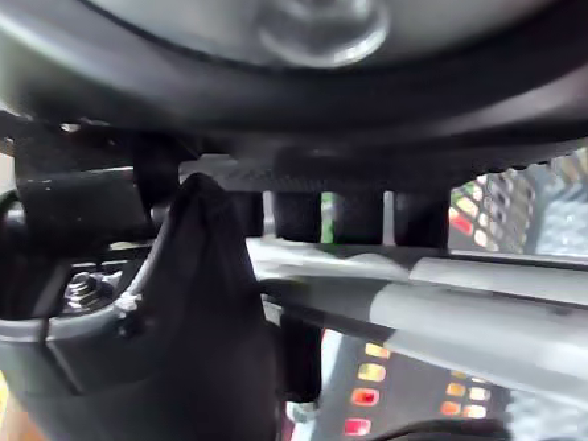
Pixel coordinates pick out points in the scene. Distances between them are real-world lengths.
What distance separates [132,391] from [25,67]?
0.141 ft

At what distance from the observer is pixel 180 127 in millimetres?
53

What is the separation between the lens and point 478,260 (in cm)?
7.7

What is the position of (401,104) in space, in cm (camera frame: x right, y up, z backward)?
(1.4, 1.5, -5.2)

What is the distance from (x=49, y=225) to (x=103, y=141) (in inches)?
0.59

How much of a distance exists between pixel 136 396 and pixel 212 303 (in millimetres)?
16

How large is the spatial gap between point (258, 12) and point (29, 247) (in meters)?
0.048

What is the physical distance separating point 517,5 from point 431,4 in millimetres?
10

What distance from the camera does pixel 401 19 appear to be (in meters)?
0.046

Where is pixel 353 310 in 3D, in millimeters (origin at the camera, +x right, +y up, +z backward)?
(12, -18, -79)

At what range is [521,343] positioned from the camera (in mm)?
58

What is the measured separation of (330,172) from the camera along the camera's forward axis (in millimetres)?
67

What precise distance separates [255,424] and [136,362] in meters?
0.032

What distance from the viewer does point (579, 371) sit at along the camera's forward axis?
53mm

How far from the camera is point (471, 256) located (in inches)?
3.12

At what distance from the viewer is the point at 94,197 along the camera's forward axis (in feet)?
0.184

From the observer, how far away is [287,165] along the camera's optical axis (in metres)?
0.064

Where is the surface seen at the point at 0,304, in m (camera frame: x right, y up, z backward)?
(-0.042, -0.012, -0.055)
